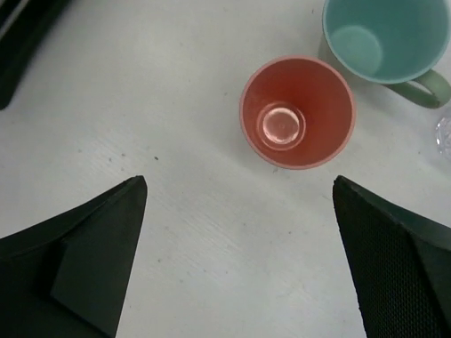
If a person described the teal mug as being to the left of the orange-red cup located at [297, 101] here, did they make an error?
yes
If you stood in front of the camera looking at it, would the orange-red cup be on your right?
no
